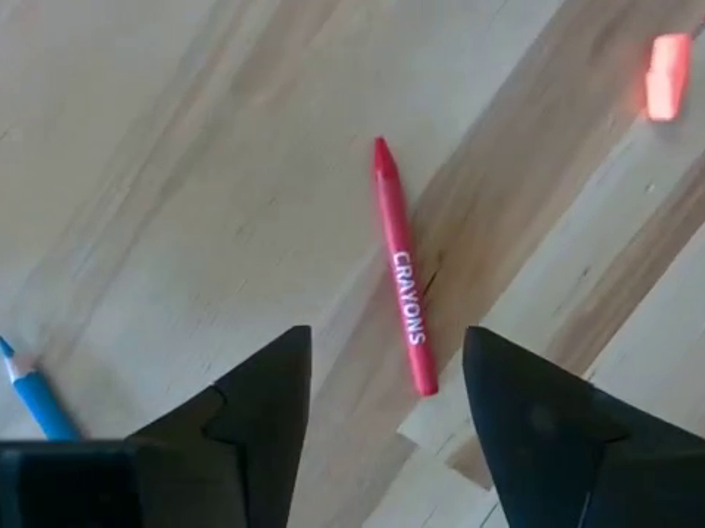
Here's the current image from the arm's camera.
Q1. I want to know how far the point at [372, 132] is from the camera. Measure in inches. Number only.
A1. 6.1

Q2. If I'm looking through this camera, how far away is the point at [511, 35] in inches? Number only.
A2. 6.0

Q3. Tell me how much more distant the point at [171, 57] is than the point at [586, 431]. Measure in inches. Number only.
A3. 3.3

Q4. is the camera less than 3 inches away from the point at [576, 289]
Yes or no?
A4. no

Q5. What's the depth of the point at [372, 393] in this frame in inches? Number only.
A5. 6.6

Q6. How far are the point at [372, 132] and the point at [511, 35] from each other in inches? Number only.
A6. 2.1

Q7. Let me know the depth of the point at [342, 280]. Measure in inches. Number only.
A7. 6.3

